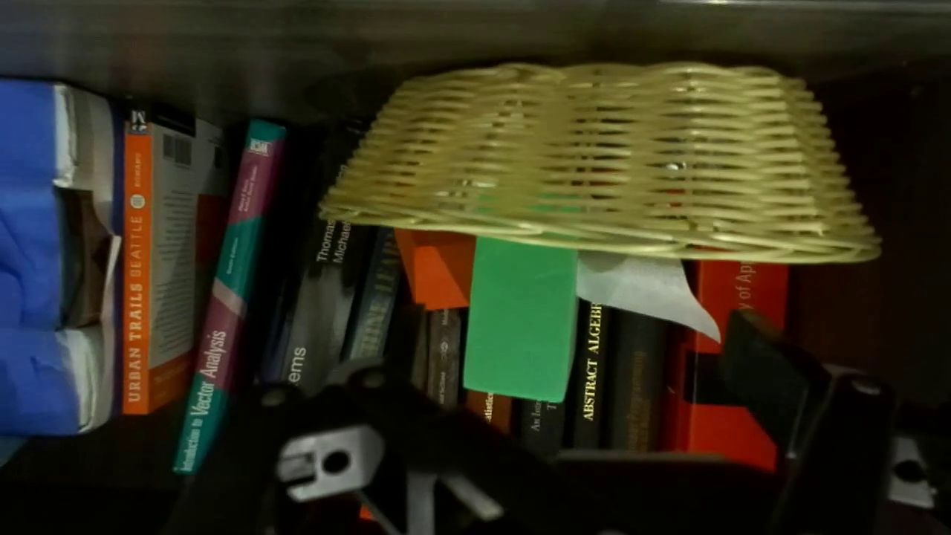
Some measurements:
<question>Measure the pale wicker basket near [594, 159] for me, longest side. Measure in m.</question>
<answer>Approx. 0.180 m</answer>
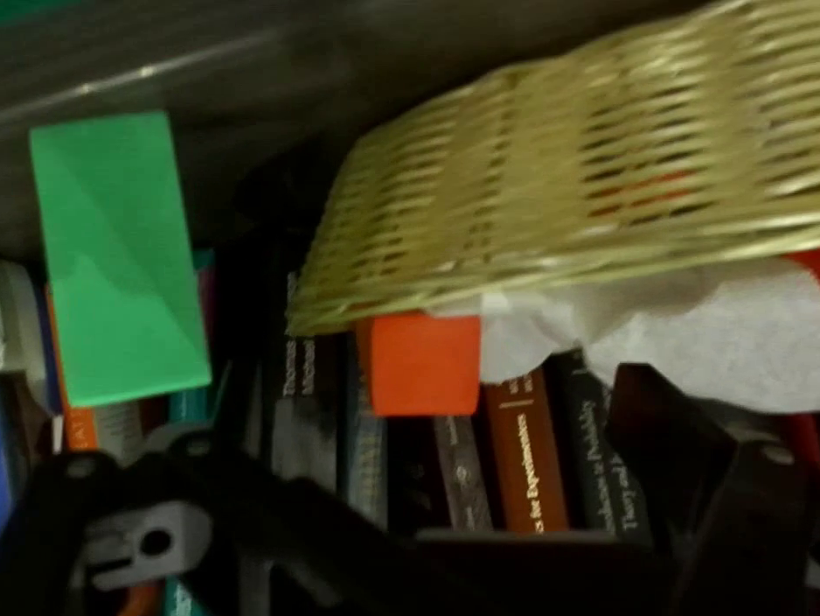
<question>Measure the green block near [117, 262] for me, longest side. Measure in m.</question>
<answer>Approx. 0.075 m</answer>
